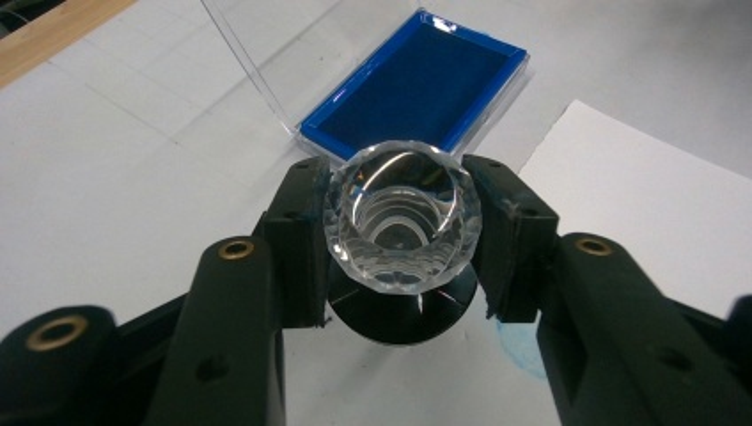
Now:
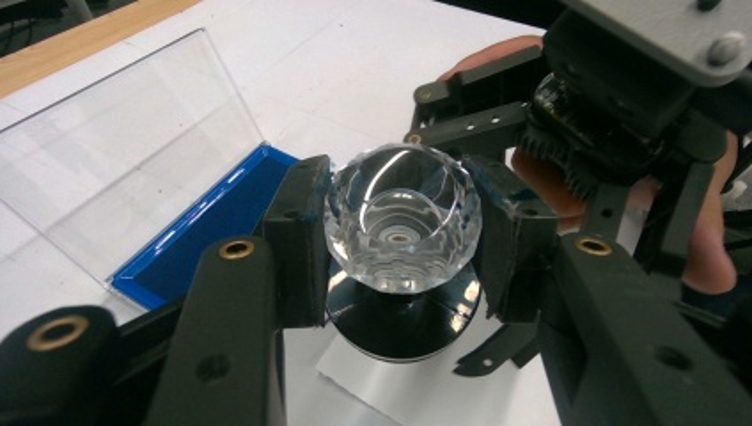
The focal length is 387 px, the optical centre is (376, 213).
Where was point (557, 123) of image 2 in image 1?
out of view
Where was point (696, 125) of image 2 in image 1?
out of view
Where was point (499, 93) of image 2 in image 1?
out of view
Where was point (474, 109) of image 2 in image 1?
out of view
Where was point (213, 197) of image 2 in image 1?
[378, 60]
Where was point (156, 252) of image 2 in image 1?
[335, 105]
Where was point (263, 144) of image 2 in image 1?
[419, 11]
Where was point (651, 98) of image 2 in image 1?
out of view
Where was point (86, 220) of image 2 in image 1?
[261, 83]
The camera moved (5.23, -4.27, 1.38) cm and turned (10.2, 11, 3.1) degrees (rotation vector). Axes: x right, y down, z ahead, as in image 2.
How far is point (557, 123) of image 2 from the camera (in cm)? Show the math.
In image 1: out of view, so can't triangulate
Depth ≈ 14.3 cm
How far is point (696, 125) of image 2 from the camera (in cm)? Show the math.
In image 1: out of view, so can't triangulate
Depth ≈ 13.0 cm
